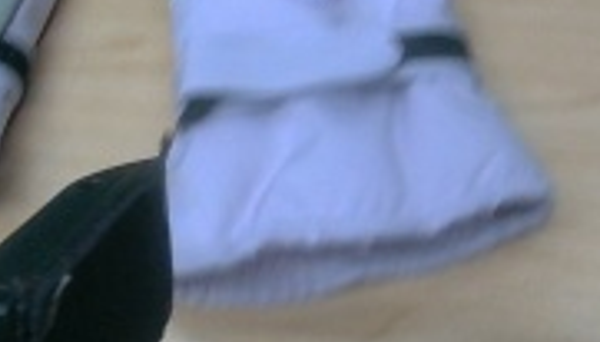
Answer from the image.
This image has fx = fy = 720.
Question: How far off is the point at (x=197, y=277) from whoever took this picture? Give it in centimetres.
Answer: 20.9 centimetres

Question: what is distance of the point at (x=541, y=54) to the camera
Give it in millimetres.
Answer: 267 millimetres

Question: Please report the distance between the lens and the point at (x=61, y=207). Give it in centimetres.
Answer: 8.4 centimetres

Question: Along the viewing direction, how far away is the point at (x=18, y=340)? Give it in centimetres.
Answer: 6.5 centimetres

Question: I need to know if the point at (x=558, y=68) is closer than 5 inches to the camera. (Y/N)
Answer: N

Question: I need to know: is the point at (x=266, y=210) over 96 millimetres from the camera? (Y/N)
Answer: Y

